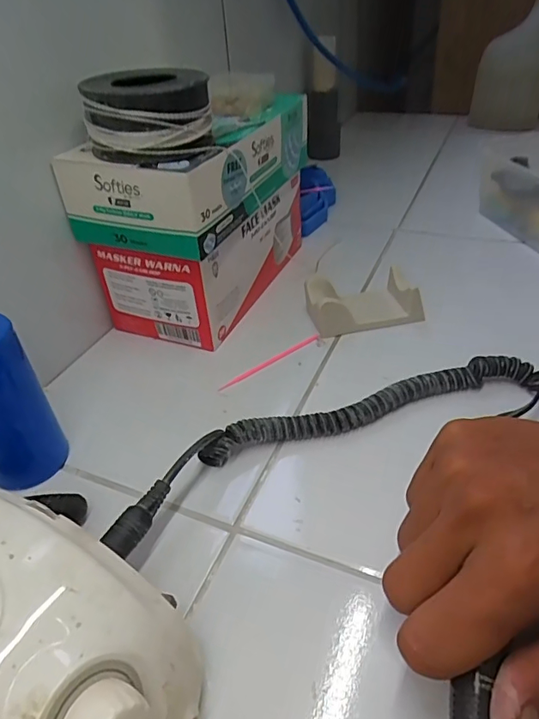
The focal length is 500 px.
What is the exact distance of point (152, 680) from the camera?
182 millimetres

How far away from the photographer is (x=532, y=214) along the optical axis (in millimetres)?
475

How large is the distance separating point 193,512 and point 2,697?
14.1cm

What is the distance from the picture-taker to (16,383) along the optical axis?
284 millimetres

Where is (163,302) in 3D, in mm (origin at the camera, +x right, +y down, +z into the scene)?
(-82, -44, 386)

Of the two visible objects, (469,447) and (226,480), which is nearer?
(469,447)

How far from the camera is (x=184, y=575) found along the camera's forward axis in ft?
0.847

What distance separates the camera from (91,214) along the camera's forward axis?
347 millimetres

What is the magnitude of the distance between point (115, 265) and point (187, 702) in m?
0.293

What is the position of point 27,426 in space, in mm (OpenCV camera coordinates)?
(-145, 40, 297)

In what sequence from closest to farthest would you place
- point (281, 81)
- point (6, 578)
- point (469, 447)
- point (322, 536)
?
1. point (6, 578)
2. point (469, 447)
3. point (322, 536)
4. point (281, 81)

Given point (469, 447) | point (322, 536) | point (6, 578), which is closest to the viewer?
point (6, 578)

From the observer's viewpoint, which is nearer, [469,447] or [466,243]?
[469,447]

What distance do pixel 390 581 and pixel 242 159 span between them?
0.923ft

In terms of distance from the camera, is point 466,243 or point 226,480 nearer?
point 226,480

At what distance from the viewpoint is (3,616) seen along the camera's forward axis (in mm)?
169

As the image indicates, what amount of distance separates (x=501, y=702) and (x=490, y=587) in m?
0.036

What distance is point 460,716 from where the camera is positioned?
178 millimetres

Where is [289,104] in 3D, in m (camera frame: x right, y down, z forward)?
(0.017, -0.218, 0.424)

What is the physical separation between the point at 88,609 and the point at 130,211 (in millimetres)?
245

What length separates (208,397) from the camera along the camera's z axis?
414 mm

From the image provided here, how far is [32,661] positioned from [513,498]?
0.593ft

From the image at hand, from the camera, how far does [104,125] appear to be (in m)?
0.308
